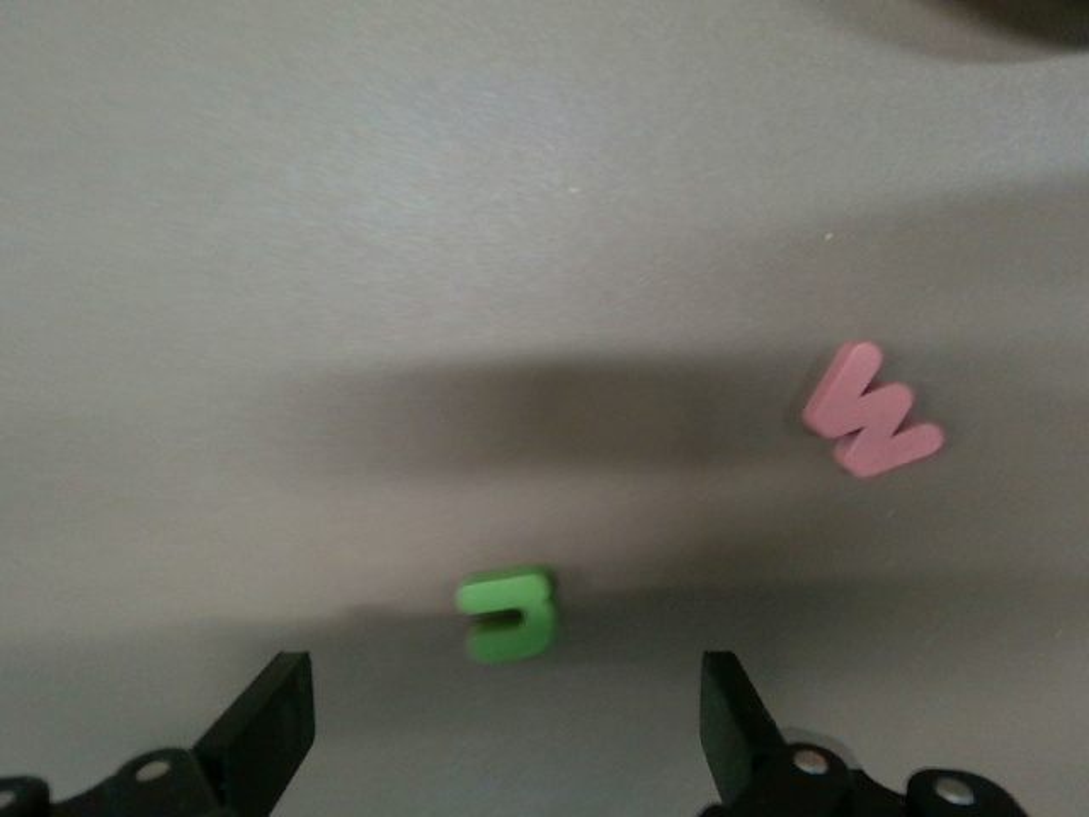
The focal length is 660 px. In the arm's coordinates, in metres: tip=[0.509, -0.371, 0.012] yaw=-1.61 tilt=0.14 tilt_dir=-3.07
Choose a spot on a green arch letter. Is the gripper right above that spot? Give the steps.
Green arch letter: pixel (507, 615)
Where the gripper would land: (510, 640)
Error right in the picture ≈ -0.001 m
Error up in the picture ≈ 0.003 m
Picture right, in the arm's axes = (cos(yaw), sin(yaw)) = (cos(-1.61), sin(-1.61)) = (-0.039, -0.999)
Picture up, in the arm's axes = (-sin(yaw), cos(yaw)) = (0.999, -0.039)
Move = error right × picture right + error up × picture up = -0.001 × (-0.039, -0.999) + 0.003 × (0.999, -0.039) = (0.003, 0.001) m
Target = tip + move = (0.509, -0.371) + (0.003, 0.001) = (0.512, -0.370) m
Distance to move = √(0.003² + 0.001²) = 0.003 m
Lined up (within 0.02 m)? 0.003 < 0.02, so yes
